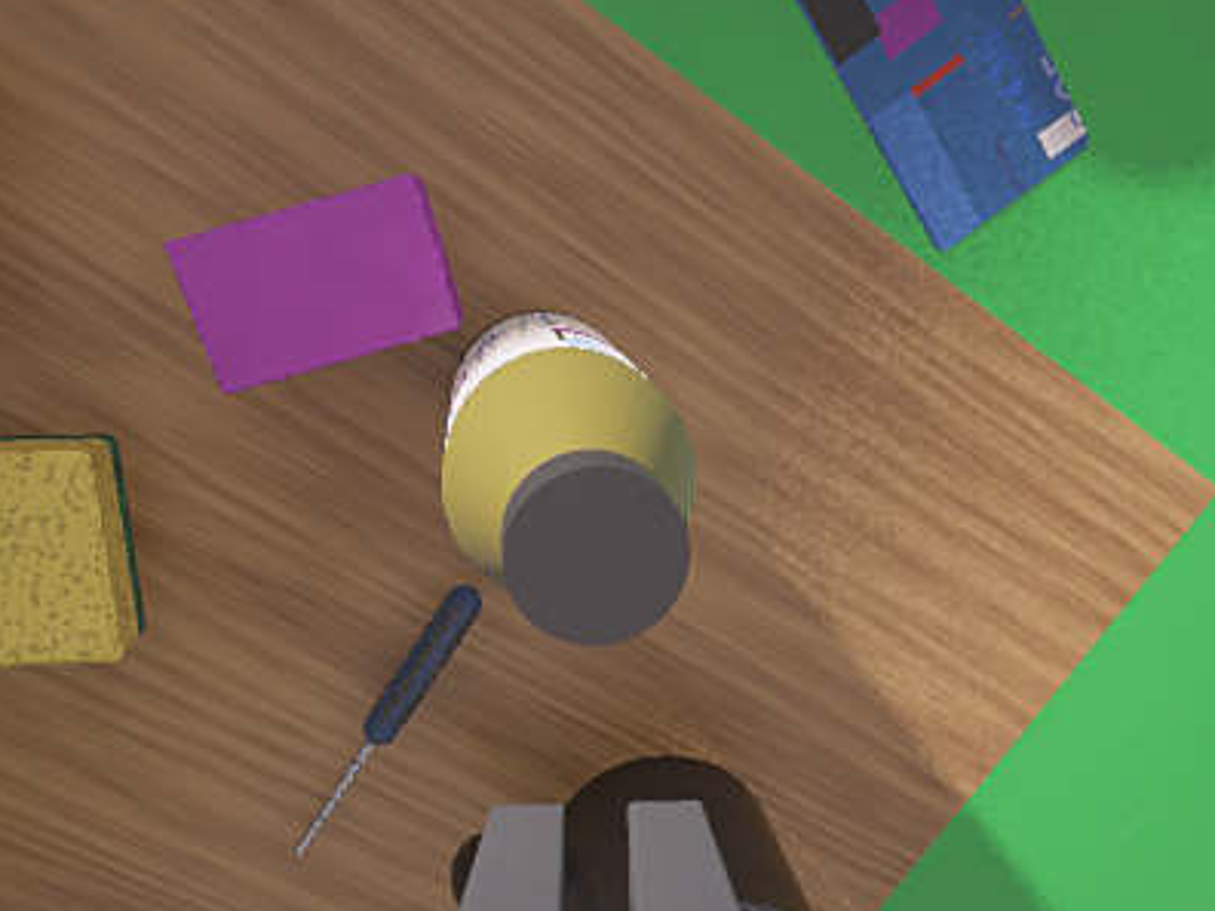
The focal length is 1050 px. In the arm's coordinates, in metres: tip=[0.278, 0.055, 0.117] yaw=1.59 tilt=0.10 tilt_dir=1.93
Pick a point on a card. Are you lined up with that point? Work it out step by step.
Card: pixel (943, 59)
Spot straight below the gripper: (546, 600)
Offset right in the image ≈ 0.125 m
Offset up in the image ≈ 0.113 m
Image right, in the arm's axes = (cos(yaw), sin(yaw)) = (cos(1.59), sin(1.59)) = (-0.019, 1.000)
Image up, in the arm's axes = (-sin(yaw), cos(yaw)) = (-1.000, -0.019)
Move = offset right × image right + offset up × image up = 0.125 × (-0.019, 1.000) + 0.113 × (-1.000, -0.019) = (-0.115, 0.123) m
Target = tip + move = (0.278, 0.055) + (-0.115, 0.123) = (0.163, 0.178) m
Length of the move = √((-0.115)² + 0.123²) = 0.168 m
Lined up (within 0.02 m)? 0.168 ≥ 0.02, so no
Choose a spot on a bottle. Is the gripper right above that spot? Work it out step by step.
Bottle: pixel (575, 507)
Spot straight below the gripper: (546, 600)
Offset right in the image ≈ 0.003 m
Offset up in the image ≈ 0.030 m
Image right, in the arm's axes = (cos(yaw), sin(yaw)) = (cos(1.59), sin(1.59)) = (-0.019, 1.000)
Image up, in the arm's axes = (-sin(yaw), cos(yaw)) = (-1.000, -0.019)
Move = offset right × image right + offset up × image up = 0.003 × (-0.019, 1.000) + 0.030 × (-1.000, -0.019) = (-0.030, 0.002) m
Target = tip + move = (0.278, 0.055) + (-0.030, 0.002) = (0.248, 0.057) m
Length of the move = √((-0.030)² + 0.002²) = 0.030 m
Lined up (within 0.02 m)? 0.030 ≥ 0.02, so no
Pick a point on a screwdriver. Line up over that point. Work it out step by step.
Screwdriver: pixel (406, 688)
Spot straight below the gripper: (546, 600)
Offset right in the image ≈ -0.040 m
Offset up in the image ≈ -0.067 m
Image right, in the arm's axes = (cos(yaw), sin(yaw)) = (cos(1.59), sin(1.59)) = (-0.019, 1.000)
Image up, in the arm's axes = (-sin(yaw), cos(yaw)) = (-1.000, -0.019)
Move = offset right × image right + offset up × image up = -0.040 × (-0.019, 1.000) + (-0.067) × (-1.000, -0.019) = (0.068, -0.039) m
Target = tip + move = (0.278, 0.055) + (0.068, -0.039) = (0.346, 0.016) m
Length of the move = √(0.068² + (-0.039)²) = 0.078 m
Lined up to begin with (within 0.02 m)? 0.078 ≥ 0.02, so no
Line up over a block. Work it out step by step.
Block: pixel (317, 283)
Spot straight below the gripper: (546, 600)
Offset right in the image ≈ -0.048 m
Offset up in the image ≈ 0.059 m
Image right, in the arm's axes = (cos(yaw), sin(yaw)) = (cos(1.59), sin(1.59)) = (-0.019, 1.000)
Image up, in the arm's axes = (-sin(yaw), cos(yaw)) = (-1.000, -0.019)
Move = offset right × image right + offset up × image up = -0.048 × (-0.019, 1.000) + 0.059 × (-1.000, -0.019) = (-0.058, -0.049) m
Target = tip + move = (0.278, 0.055) + (-0.058, -0.049) = (0.220, 0.006) m
Length of the move = √((-0.058)² + (-0.049)²) = 0.076 m
Lined up to begin with (within 0.02 m)? 0.076 ≥ 0.02, so no
